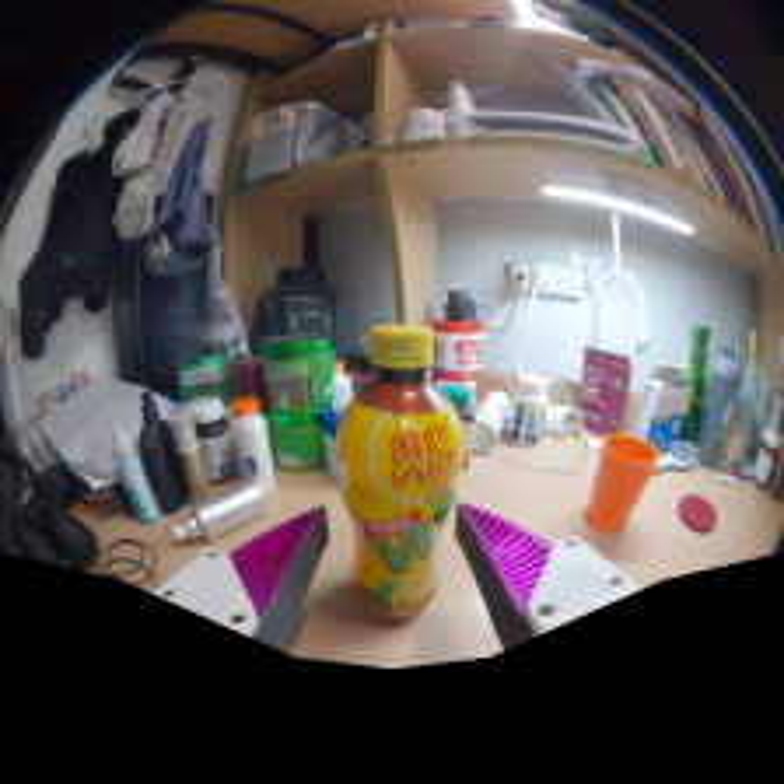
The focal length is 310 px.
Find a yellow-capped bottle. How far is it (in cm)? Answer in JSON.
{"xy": [400, 446], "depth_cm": 13.0}
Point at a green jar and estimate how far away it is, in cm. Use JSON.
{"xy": [299, 435], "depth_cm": 38.0}
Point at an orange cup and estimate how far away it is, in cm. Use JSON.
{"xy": [628, 463], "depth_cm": 22.8}
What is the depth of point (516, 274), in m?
0.583
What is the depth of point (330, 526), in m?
0.296
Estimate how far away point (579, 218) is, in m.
0.537
